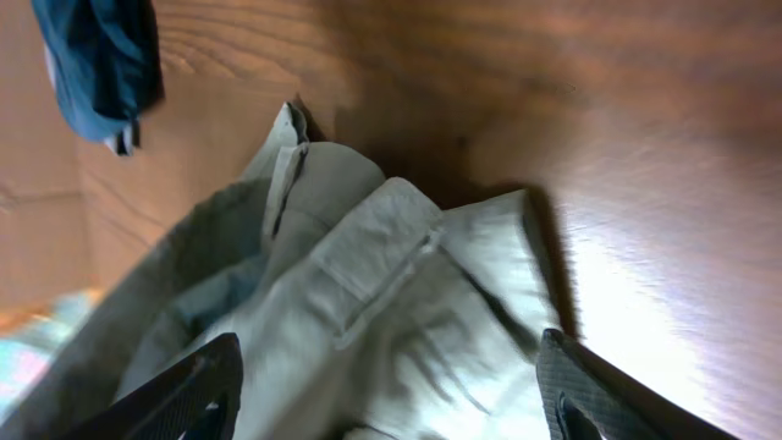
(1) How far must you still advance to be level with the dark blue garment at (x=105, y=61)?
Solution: Approx. 33.8 centimeters
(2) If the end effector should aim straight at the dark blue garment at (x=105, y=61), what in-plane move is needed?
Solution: 27.7 centimeters to the left; 5.1 centimeters up
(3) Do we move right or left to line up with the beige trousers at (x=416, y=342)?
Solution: Right
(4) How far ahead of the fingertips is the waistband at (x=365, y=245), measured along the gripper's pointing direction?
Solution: Approx. 7.5 centimeters
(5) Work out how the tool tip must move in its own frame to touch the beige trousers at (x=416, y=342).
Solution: 1.4 centimeters to the right; 6.9 centimeters down; 8.5 centimeters forward
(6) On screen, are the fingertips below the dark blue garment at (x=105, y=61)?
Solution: Yes
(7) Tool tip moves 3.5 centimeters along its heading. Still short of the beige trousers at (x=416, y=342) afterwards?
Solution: Yes
